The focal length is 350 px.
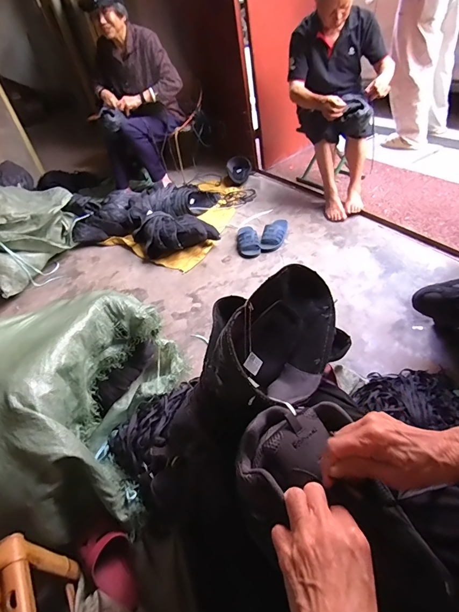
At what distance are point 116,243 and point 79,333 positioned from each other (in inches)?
44.25

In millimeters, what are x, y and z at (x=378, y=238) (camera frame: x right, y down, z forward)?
(664, -301, 1567)

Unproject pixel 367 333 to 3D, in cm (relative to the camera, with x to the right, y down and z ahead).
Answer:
(45.4, 8.9, 115.1)

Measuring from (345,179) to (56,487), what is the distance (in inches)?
79.58

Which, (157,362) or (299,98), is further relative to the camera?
(299,98)

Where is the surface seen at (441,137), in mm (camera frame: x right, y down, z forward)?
(1382, -1098, 2286)

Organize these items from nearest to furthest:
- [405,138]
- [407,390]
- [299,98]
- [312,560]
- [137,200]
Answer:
[312,560], [407,390], [299,98], [137,200], [405,138]

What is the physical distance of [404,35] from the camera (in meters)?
1.827

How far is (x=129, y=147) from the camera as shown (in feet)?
7.191

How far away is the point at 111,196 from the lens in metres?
2.137

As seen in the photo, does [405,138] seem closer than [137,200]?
No

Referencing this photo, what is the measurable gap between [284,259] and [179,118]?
1356 mm

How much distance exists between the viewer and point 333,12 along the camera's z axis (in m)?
1.522

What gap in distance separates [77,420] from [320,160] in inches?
60.61

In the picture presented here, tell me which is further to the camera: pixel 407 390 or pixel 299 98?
pixel 299 98

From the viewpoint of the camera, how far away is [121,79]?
220.0 cm

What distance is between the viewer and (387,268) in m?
1.388

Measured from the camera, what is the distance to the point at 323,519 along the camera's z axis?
298 millimetres

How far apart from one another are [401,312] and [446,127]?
1829 millimetres

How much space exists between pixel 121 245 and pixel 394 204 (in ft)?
4.733

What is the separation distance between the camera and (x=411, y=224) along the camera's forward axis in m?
1.607

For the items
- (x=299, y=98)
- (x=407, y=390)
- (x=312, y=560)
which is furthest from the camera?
(x=299, y=98)

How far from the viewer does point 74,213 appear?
2.046 meters
